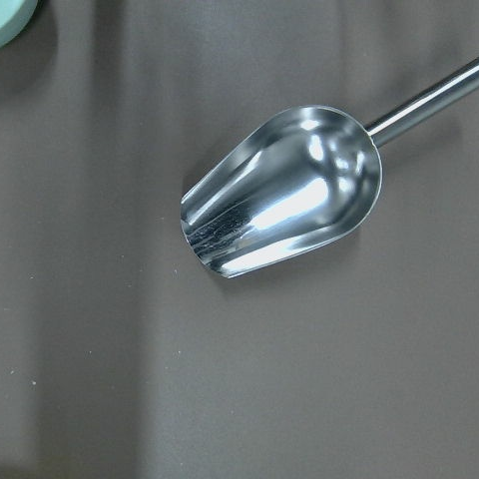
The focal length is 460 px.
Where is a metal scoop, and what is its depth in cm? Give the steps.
Pixel: (285, 189)
Edge pixels: (310, 107), (376, 198)
Apparent size = √((376 - 310)² + (198 - 107)²) = 112 px
True size ≈ 8.0 cm
Distance = focal length · true size / apparent size = 460 · 8.0 / 112 = 32.9 cm
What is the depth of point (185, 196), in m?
0.356
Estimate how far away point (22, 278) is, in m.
0.370
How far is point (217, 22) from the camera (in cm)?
37.1
